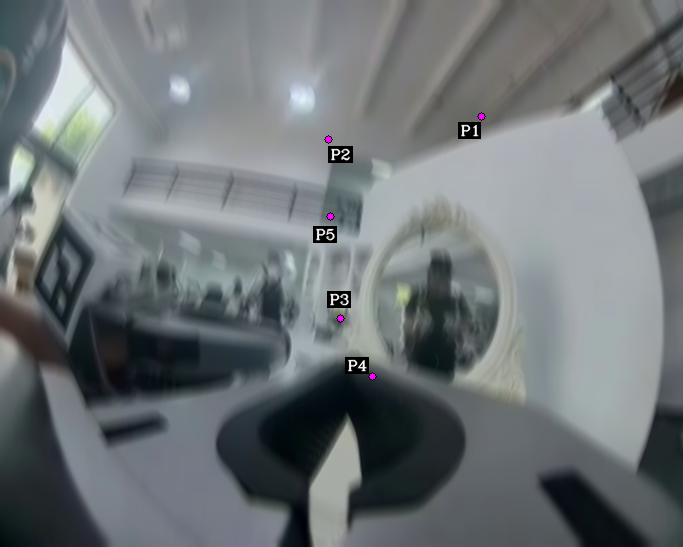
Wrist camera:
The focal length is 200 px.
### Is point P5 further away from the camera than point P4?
yes

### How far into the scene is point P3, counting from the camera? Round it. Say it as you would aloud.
nine feet

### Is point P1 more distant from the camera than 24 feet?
no

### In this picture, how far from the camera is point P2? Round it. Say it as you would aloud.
fifteen feet

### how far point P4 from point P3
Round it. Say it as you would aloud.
eight feet

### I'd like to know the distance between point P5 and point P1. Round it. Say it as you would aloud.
fifteen feet

